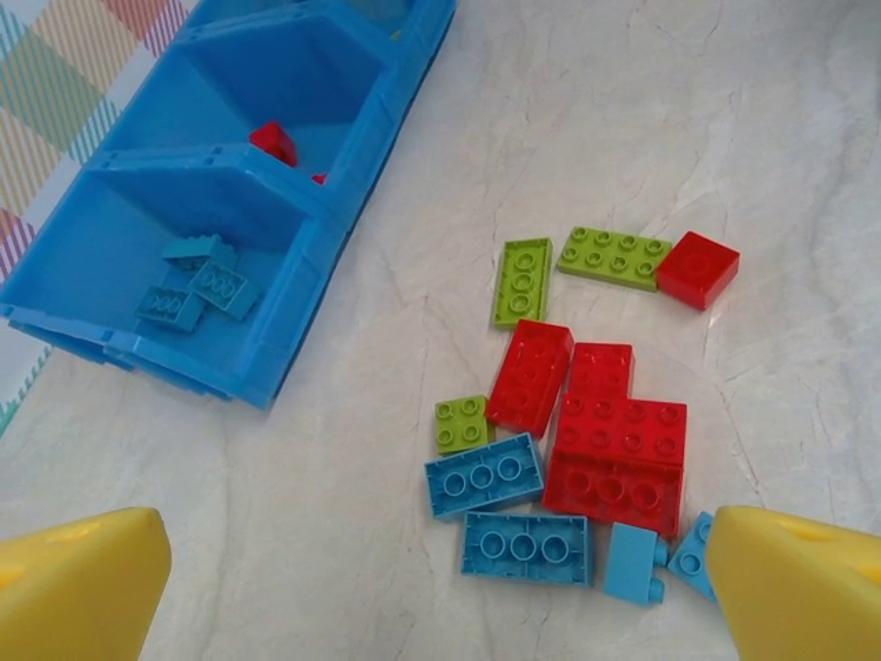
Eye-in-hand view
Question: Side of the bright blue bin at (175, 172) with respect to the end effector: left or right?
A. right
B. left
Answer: B.

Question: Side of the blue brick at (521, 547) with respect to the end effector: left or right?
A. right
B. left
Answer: A.

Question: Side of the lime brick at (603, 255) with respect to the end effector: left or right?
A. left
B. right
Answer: B.

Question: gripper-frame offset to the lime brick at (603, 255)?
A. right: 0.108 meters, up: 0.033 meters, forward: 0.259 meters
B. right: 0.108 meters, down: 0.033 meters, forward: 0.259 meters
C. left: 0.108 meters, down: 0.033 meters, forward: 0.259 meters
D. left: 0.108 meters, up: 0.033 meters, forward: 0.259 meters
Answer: B.

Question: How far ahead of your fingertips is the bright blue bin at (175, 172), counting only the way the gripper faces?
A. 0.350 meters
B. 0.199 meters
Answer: A.

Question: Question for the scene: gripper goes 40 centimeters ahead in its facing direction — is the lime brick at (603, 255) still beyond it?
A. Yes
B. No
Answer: B.

